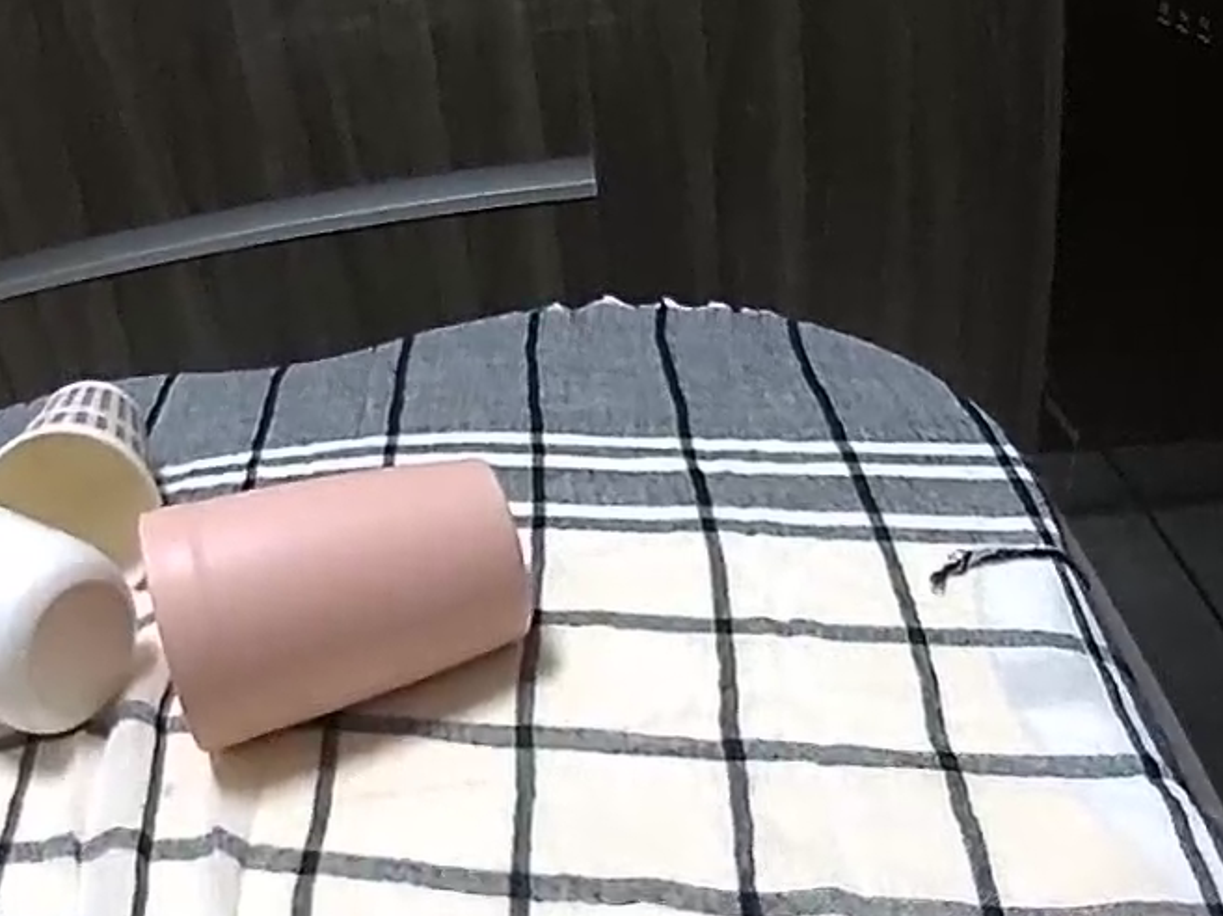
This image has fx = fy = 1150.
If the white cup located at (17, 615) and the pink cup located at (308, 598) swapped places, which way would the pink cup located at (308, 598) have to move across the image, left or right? left
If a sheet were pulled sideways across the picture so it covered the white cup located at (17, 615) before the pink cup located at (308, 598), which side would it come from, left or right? left
